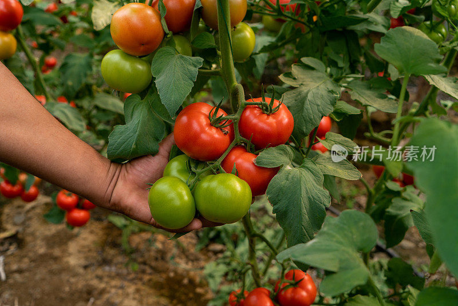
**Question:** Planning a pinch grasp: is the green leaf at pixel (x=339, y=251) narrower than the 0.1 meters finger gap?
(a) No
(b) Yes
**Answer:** (b) Yes

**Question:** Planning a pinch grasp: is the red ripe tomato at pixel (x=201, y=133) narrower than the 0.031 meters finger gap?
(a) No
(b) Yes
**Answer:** (a) No

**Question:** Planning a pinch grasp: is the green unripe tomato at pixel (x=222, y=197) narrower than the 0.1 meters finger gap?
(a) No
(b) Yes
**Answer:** (b) Yes

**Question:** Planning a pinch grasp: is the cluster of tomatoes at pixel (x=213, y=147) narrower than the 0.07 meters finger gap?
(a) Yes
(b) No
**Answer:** (b) No

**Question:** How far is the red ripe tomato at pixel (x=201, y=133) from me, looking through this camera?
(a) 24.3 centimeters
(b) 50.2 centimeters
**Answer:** (b) 50.2 centimeters

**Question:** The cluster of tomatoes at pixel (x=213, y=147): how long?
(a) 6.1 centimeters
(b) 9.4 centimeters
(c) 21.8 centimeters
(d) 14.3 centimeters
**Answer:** (c) 21.8 centimeters

